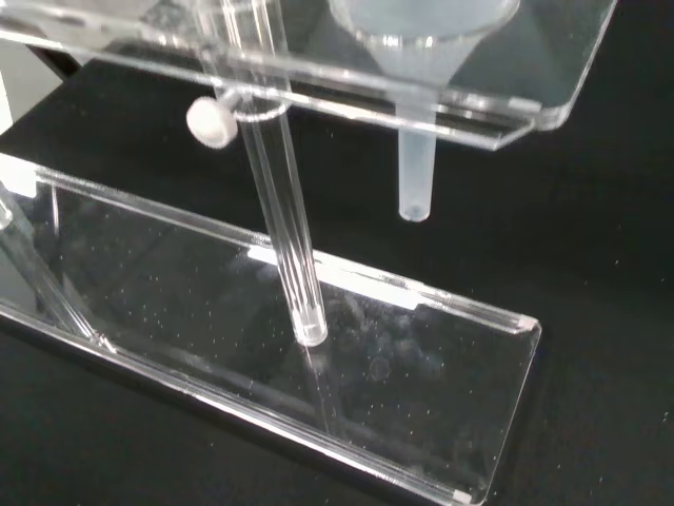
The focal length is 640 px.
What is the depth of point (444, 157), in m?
0.394
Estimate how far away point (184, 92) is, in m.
0.465
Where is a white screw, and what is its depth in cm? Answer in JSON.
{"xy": [214, 122], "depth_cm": 18.1}
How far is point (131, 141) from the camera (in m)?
0.432
